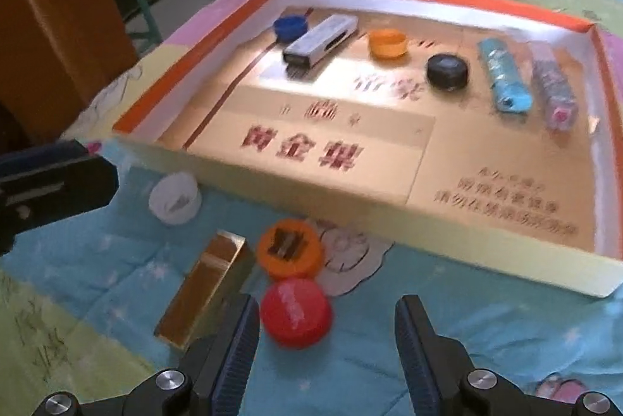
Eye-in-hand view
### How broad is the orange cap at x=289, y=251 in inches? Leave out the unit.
1.2

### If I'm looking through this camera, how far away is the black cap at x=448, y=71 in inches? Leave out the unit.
9.3

